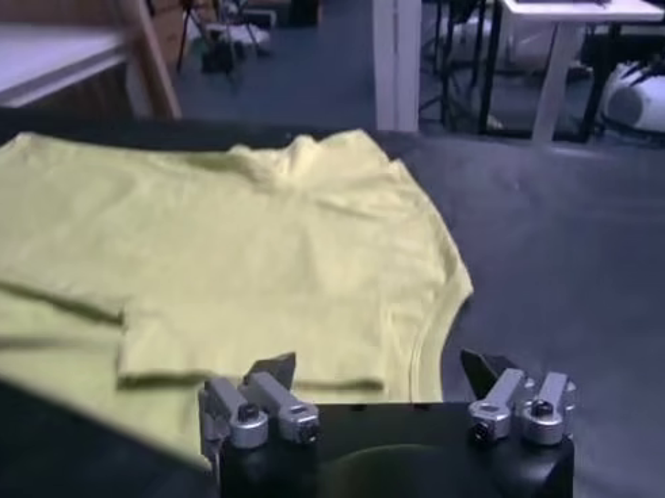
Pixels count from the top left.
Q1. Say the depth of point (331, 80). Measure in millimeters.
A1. 3337

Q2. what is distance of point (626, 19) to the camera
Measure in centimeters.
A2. 106

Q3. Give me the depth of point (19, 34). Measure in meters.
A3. 1.24

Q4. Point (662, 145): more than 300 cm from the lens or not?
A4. nope

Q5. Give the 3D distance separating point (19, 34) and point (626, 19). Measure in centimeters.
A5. 157

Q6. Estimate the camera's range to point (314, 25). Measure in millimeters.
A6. 4868

